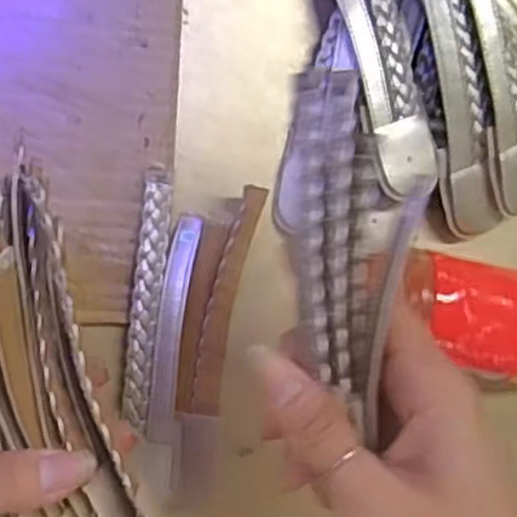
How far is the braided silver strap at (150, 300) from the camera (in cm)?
34.5
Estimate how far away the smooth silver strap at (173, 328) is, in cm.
34.4
